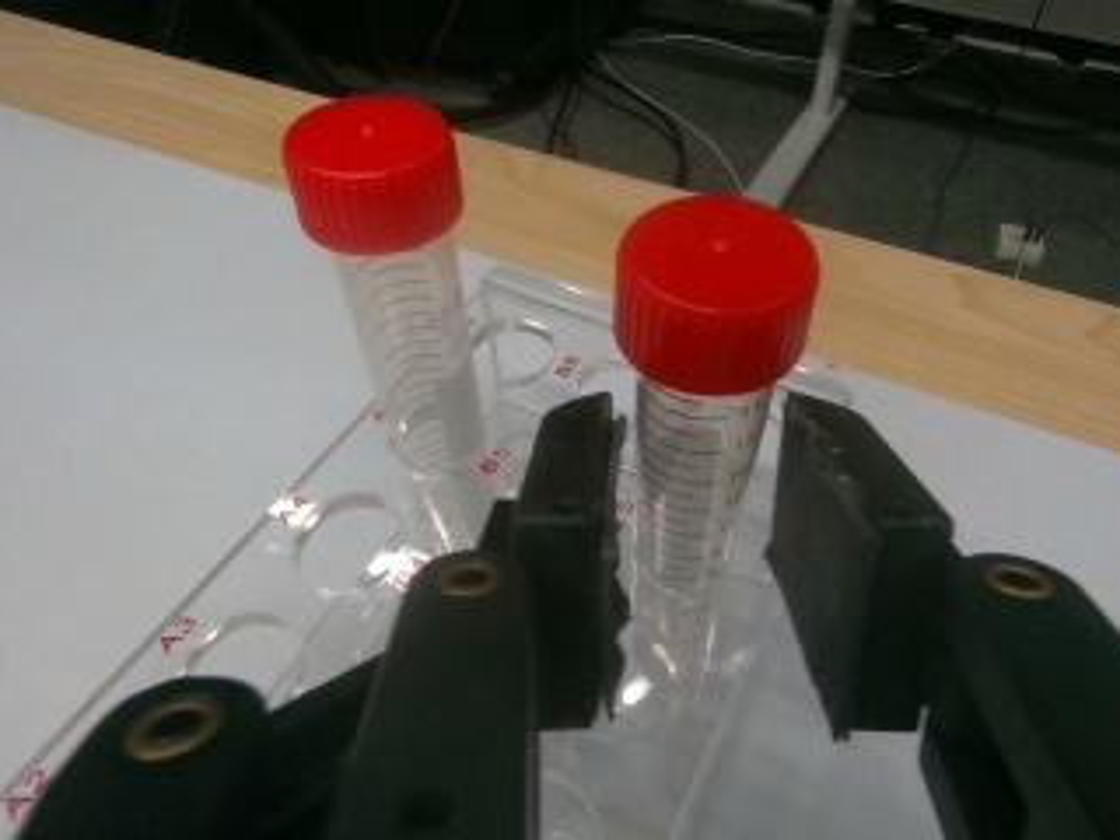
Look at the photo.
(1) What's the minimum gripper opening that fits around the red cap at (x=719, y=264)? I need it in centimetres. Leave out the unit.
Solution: 1.7
